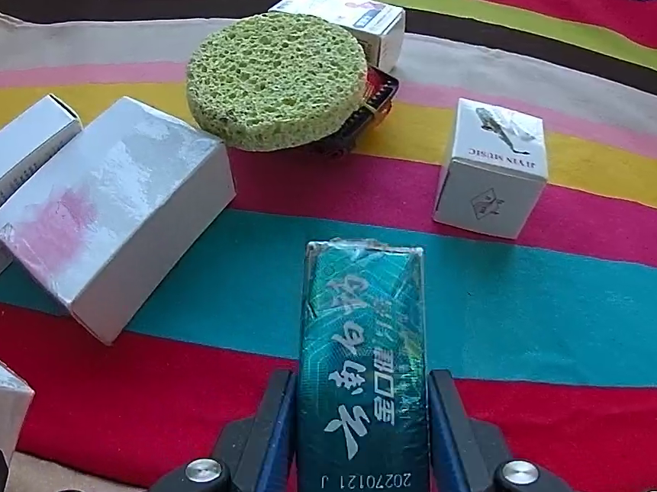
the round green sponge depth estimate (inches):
7.0
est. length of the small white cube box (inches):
2.2
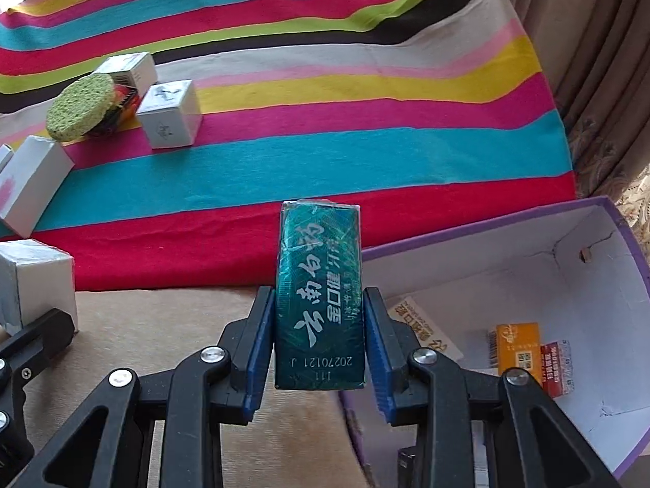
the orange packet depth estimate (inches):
8.8
